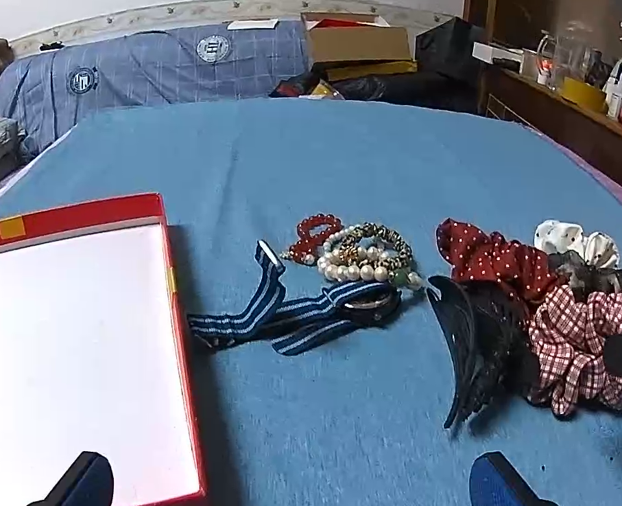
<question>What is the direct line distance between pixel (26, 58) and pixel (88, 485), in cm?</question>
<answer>About 221.9 cm apart.</answer>
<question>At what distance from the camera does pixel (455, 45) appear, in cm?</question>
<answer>The camera is 143.4 cm from pixel (455, 45).</answer>
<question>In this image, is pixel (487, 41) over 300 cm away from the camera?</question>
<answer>no</answer>
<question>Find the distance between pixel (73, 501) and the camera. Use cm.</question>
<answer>7.1 cm.</answer>
